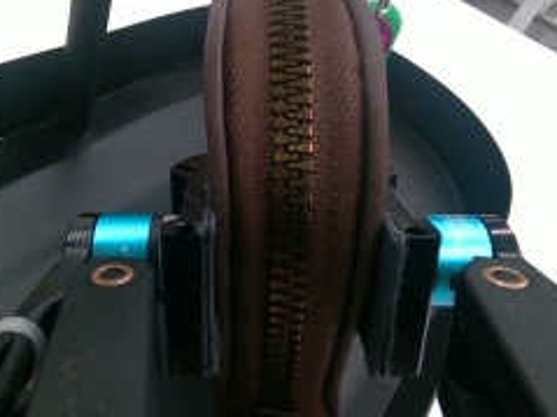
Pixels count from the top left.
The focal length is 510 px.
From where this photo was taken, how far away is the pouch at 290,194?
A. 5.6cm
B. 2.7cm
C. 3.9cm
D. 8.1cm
D

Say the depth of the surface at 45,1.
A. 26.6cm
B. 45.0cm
A

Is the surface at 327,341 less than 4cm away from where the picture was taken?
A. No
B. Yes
A

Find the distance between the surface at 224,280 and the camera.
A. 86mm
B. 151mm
A

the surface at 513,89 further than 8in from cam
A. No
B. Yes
B

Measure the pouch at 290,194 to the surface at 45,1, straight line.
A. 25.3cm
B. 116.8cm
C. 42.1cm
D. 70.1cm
A

